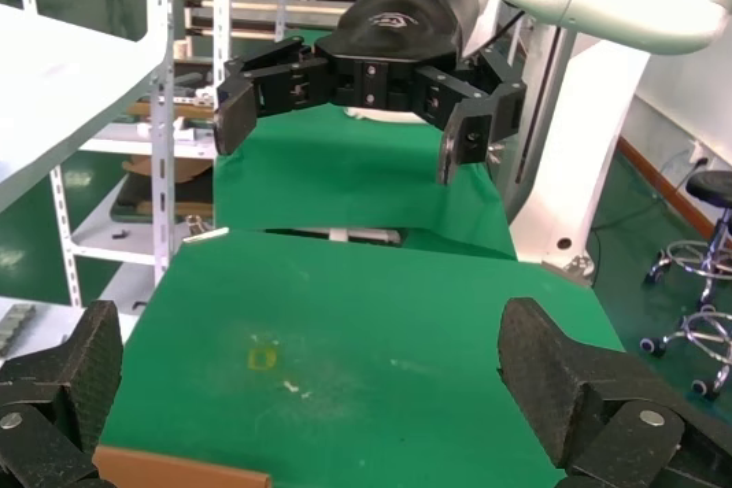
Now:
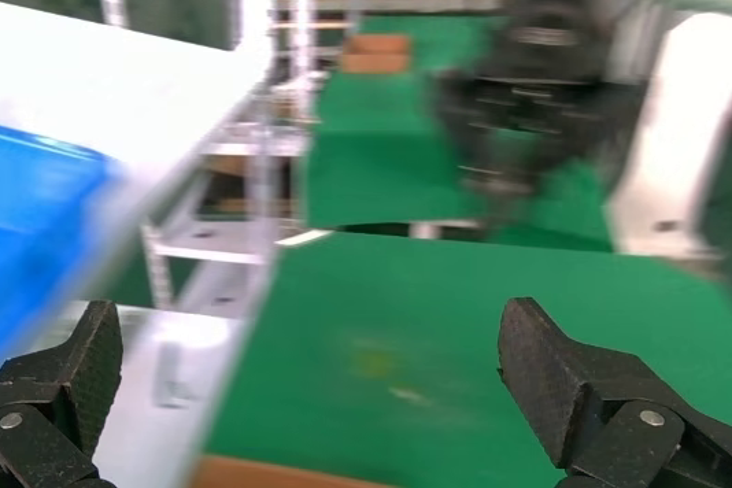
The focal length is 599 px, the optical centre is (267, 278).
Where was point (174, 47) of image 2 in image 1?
[74, 33]
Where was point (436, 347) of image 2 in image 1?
[328, 342]
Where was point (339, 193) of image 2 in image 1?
[256, 198]
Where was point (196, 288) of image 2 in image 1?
[111, 290]
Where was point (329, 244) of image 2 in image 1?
[229, 241]
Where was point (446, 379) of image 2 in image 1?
[335, 372]
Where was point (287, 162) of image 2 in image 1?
[209, 167]
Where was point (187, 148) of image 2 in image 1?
[74, 130]
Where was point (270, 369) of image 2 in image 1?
[162, 361]
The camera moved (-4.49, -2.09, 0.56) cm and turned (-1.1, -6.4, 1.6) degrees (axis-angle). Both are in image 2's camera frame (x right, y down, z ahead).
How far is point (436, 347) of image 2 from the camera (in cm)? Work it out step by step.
Same point in image 1: (328, 342)
Lens distortion: small
With the camera's turn undone = (328, 342) rotated by (1.1, 6.4, -1.6) degrees = (398, 329)
Shift in x = 398 - 436 = -38 px
Pixels from centre = 398 - 267 = 131 px
Depth = (focal length * move right - pixels from centre * move ahead) / shift = (599 * (-4.49) - 131 * 0.56) / (-38) = (-2689.51 - 73.36) / (-38) = -2762.87 / (-38) = 72.7 cm
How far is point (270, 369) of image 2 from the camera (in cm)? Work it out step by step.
Same point in image 1: (162, 361)
Lens distortion: small
With the camera's turn undone = (162, 361) rotated by (1.1, 6.4, -1.6) degrees = (232, 350)
Shift in x = 232 - 270 = -38 px
Pixels from centre = 232 - 267 = -35 px
Depth = (focal length * move right - pixels from centre * move ahead) / shift = (599 * (-4.49) - (-35) * 0.56) / (-38) = (-2689.51 - (-19.6)) / (-38) = -2669.91 / (-38) = 70.3 cm
